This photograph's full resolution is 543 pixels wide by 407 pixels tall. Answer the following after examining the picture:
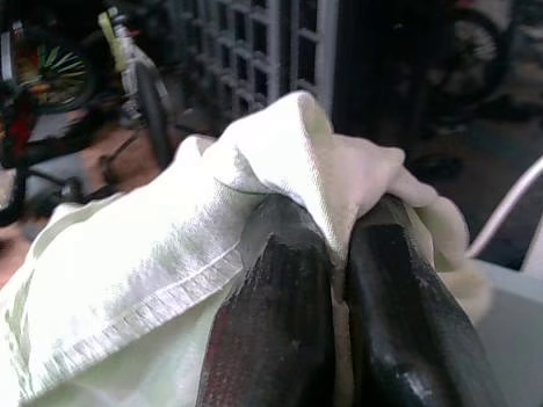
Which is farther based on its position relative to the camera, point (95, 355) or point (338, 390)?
point (95, 355)

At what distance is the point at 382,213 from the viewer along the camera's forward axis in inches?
3.20

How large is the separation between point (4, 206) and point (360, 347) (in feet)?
4.808

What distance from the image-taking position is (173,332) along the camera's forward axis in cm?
10.8

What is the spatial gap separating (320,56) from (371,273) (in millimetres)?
1032

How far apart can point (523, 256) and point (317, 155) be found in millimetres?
989

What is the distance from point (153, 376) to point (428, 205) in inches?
2.89

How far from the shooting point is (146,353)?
0.110 metres

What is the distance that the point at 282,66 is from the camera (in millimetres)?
1165

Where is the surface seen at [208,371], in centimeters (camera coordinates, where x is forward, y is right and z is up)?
(6.0, -0.8, -2.1)

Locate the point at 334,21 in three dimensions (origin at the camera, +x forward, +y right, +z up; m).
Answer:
(0.963, 0.132, 0.382)

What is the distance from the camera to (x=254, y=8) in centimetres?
121.3

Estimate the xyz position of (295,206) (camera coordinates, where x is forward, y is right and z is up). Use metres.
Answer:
(0.083, 0.004, -0.001)

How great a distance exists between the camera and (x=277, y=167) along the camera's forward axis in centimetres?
8.4

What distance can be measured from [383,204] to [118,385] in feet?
0.245

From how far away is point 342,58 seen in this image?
1.015m

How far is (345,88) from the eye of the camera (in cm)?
107.0

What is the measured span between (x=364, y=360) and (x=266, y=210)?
0.118 ft

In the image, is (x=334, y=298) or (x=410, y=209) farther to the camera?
(x=410, y=209)

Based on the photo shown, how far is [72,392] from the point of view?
11.5 centimetres

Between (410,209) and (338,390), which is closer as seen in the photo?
(338,390)
